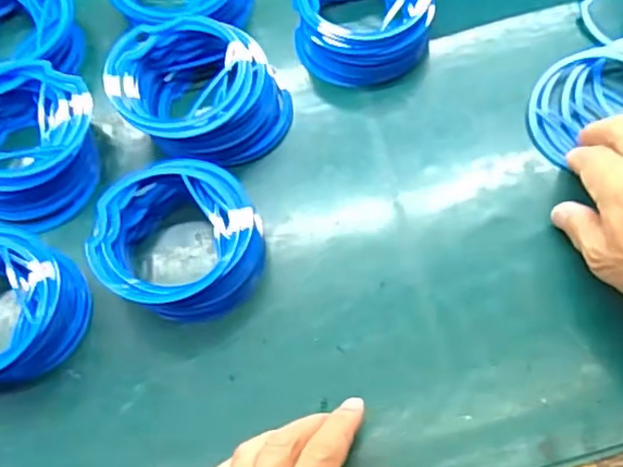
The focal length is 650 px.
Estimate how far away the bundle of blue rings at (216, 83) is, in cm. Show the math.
Opposite edges: (104, 92), (288, 92)
Actual span ≈ 12.9 cm
Span in pixels = 288 - 104 = 184 px
Depth = focal length × actual span / span in pixels = 650 × 12.9 / 184 = 45.6 cm
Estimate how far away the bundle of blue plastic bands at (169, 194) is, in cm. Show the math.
Opposite edges: (85, 247), (266, 247)
Actual span ≈ 11.8 cm
Span in pixels = 266 - 85 = 181 px
Depth = focal length × actual span / span in pixels = 650 × 11.8 / 181 = 42.4 cm
